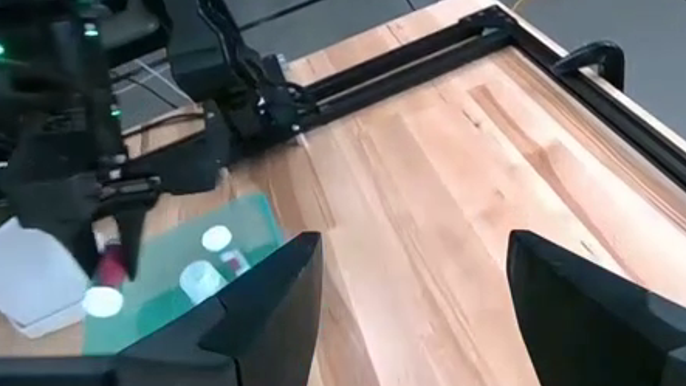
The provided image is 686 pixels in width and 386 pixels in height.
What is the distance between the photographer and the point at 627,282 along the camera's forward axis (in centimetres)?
7.7

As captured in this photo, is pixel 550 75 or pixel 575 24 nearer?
pixel 550 75

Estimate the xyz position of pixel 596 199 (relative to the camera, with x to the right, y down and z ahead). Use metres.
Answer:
(0.237, 0.006, 0.454)

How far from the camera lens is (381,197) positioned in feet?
1.760

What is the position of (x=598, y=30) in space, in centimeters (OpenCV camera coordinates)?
(102.1, -64.8, 190.2)

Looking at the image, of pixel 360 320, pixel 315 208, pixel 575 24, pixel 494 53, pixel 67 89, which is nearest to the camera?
pixel 67 89

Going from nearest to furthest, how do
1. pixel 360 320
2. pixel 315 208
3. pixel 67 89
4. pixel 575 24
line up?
1. pixel 67 89
2. pixel 360 320
3. pixel 315 208
4. pixel 575 24

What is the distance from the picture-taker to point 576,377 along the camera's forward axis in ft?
0.251

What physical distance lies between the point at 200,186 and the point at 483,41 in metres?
0.440

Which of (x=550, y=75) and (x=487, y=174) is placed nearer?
(x=487, y=174)

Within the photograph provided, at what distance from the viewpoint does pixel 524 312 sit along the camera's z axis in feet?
0.311

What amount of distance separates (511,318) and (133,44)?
0.796 meters

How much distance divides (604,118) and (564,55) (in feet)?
0.348

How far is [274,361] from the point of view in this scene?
74 mm

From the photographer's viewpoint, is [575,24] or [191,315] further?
[575,24]

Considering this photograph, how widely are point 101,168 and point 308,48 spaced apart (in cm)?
216.1

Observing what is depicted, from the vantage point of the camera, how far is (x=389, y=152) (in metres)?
0.579

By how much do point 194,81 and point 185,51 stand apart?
1.31 inches

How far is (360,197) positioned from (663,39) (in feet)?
5.866

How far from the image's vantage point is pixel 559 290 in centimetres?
8.0

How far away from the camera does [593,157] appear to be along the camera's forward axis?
19.10 inches

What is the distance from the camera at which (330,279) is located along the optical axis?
48.7 cm

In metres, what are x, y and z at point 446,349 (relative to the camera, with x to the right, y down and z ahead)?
(0.084, 0.126, 0.406)
